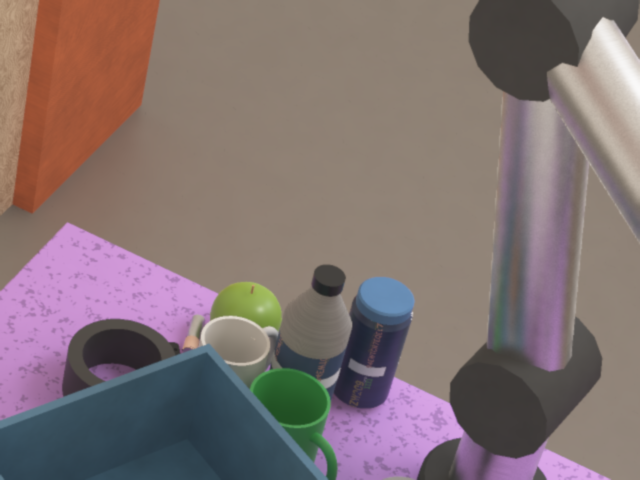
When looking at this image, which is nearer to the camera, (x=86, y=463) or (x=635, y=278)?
(x=86, y=463)

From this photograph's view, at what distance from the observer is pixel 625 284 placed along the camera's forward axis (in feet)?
11.131

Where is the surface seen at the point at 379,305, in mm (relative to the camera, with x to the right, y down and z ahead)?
(57, 62, 1956)

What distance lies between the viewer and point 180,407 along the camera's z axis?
1.913 metres

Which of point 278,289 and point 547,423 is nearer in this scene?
point 547,423

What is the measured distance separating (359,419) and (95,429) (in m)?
0.298

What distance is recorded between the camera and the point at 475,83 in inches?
147.30

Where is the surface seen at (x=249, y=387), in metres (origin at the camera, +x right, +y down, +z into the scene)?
(-0.066, 0.139, 1.932)

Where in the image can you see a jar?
[374, 342]

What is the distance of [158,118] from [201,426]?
1608mm

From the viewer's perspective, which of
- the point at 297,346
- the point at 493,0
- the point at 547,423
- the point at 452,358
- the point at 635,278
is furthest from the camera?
the point at 635,278

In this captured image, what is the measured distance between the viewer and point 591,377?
185.2cm

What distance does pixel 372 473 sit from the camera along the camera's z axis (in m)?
1.973

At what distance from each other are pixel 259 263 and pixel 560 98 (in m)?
1.677

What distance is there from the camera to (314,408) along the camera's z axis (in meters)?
1.932

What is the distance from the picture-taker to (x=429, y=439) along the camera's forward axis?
202.3 cm

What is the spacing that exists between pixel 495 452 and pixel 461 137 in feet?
5.936

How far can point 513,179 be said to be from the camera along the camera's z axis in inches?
67.09
